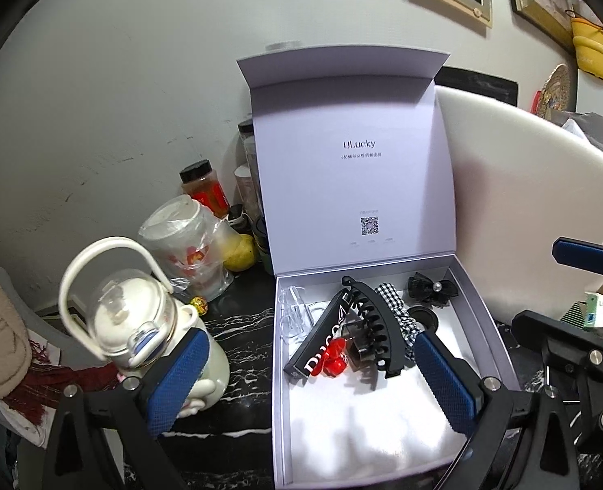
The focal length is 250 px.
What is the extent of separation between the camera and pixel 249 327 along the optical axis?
304 millimetres

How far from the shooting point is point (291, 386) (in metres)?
0.233

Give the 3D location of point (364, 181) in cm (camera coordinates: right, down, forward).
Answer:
(6.8, -6.9, 25.8)

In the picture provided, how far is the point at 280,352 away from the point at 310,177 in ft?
0.603

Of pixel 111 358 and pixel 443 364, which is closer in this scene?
pixel 443 364

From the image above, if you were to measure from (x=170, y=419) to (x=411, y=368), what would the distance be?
244mm

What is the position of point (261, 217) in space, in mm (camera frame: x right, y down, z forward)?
(-55, -39, 342)

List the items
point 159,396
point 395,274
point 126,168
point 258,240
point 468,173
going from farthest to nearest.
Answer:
1. point 126,168
2. point 258,240
3. point 395,274
4. point 468,173
5. point 159,396

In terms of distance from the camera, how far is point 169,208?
0.291 metres

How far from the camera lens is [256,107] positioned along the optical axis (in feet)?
0.820

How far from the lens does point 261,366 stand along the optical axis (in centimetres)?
26.0

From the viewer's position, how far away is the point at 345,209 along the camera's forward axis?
10.43 inches

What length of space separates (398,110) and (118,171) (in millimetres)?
501

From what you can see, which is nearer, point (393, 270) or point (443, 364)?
point (443, 364)

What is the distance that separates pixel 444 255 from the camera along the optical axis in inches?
10.62

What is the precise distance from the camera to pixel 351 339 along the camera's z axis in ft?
0.782

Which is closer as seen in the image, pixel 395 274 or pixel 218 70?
pixel 395 274

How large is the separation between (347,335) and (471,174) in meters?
0.226

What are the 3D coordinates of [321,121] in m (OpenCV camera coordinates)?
(0.021, -0.136, 0.249)

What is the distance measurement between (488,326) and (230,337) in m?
0.306

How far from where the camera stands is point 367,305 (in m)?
0.242

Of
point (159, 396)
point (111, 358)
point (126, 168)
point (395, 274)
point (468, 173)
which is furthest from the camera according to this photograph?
point (126, 168)

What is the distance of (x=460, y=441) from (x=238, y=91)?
0.571 meters
